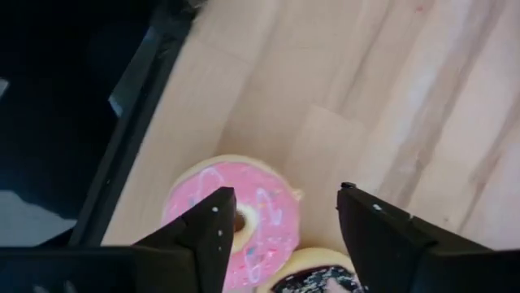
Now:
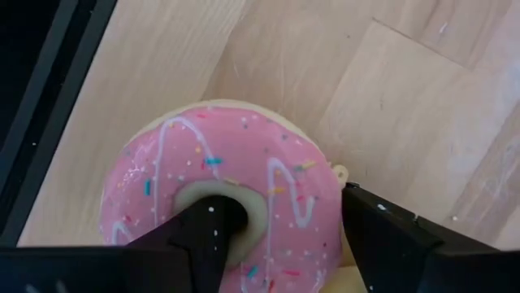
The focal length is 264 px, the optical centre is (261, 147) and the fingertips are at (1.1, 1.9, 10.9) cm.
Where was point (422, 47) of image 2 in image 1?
[343, 118]
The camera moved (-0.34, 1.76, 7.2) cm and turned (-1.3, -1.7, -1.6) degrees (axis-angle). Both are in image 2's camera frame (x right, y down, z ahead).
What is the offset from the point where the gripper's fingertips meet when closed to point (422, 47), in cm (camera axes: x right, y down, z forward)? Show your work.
Same point in image 1: (343, 118)
Lens distortion: small
Without the rotation = (343, 118) rotated by (1.3, 1.7, 1.6) degrees = (353, 114)
Disparity in x = 353 - 422 = -69 px
Pixels from centre = 353 - 261 = 92 px
Depth = (focal length * move right - pixels from centre * move ahead) / disparity = (264 * (-0.34) - 92 * 7.2) / (-69) = (-89.76 - 662.4) / (-69) = -752.16 / (-69) = 10.9 cm
Right of the camera ≈ 6.8 cm
Down from the camera ≈ -4.2 cm
Offset = (right, down, depth) - fingertips = (6.8, -4.2, 10.9) - (1.1, 1.9, 10.9) = (5.7, -6.1, 0.0) cm
Would the fingertips close on that exact spot? no
